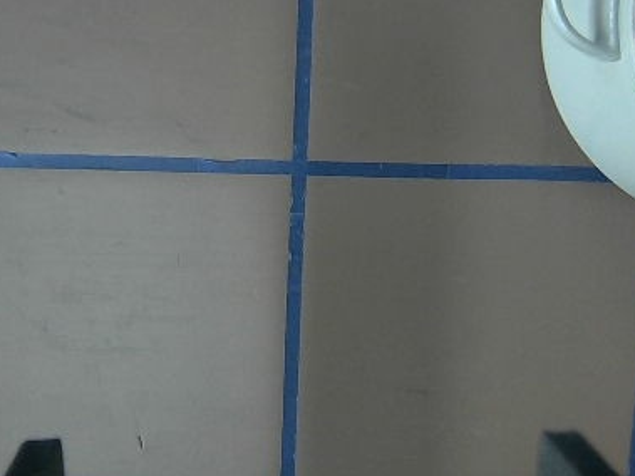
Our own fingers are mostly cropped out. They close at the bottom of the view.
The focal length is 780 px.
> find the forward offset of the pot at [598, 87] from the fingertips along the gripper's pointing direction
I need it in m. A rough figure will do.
roughly 0.26 m
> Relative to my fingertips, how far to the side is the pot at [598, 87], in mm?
181 mm right
